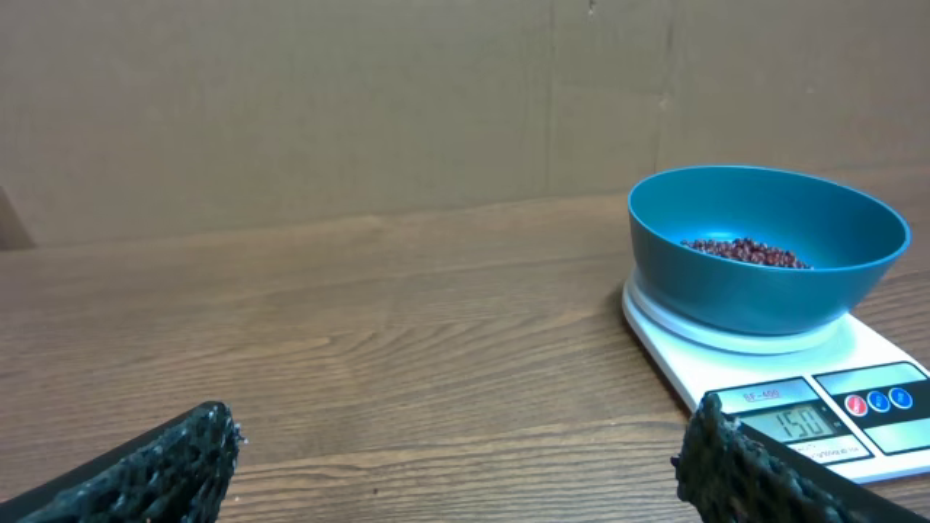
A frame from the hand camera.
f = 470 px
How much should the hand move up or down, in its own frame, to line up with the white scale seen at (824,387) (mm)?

123 mm down.

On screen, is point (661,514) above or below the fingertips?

Below.

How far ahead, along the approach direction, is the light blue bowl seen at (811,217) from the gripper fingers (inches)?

About 10.7 in.

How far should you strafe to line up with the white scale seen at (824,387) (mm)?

221 mm right.

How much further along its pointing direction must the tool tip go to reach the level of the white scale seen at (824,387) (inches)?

About 6.1 in.

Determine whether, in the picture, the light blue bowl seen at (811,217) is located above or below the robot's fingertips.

Above.

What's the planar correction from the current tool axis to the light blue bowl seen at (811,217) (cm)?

26.9 cm right, then 5.6 cm down.

